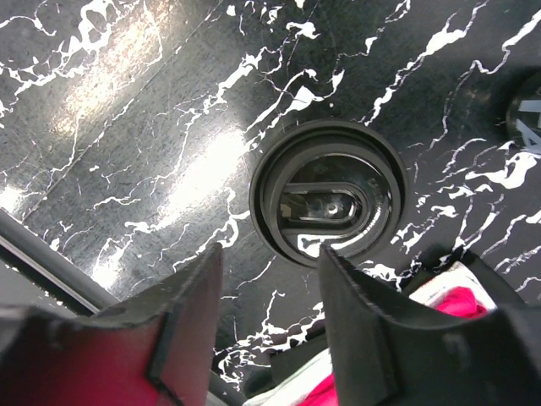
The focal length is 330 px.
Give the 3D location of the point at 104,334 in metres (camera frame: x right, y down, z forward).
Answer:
(-0.023, 0.017, 0.044)

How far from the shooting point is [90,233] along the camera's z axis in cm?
29.7

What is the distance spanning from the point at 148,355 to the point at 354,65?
0.802ft

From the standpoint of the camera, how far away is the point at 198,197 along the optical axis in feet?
0.93

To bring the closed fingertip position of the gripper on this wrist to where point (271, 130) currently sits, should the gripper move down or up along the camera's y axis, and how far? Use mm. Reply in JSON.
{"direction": "up", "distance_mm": 80}

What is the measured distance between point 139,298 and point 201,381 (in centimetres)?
3.8

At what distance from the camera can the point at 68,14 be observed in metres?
0.24

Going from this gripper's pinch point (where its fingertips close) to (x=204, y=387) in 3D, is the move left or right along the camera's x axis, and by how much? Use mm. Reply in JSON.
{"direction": "left", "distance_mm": 21}

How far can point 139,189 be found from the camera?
282 millimetres

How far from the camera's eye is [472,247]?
0.30 meters

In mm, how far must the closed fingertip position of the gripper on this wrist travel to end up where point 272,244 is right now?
45

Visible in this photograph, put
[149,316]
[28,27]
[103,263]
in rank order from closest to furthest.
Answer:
[149,316]
[28,27]
[103,263]

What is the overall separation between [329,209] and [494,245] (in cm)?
21.6

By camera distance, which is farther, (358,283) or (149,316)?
(358,283)

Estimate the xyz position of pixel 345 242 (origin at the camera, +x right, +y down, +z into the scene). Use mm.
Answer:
(39, 20, 182)

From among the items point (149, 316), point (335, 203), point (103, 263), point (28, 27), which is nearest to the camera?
point (149, 316)

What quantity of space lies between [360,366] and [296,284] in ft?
0.79

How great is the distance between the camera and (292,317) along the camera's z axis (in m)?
0.33

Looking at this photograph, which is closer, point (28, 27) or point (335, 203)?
point (335, 203)

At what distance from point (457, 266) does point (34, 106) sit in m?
0.37

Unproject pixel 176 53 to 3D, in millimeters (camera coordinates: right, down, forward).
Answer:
(-73, -114, 245)

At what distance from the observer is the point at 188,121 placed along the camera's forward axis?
26.2 cm

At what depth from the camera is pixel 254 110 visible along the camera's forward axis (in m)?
0.26

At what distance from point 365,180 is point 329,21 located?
0.14 meters

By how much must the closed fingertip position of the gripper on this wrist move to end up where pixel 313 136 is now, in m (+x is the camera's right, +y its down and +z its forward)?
(0.022, -0.055, 0.018)

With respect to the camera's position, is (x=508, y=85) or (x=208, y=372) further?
(x=508, y=85)

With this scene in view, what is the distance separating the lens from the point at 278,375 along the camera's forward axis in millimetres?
349
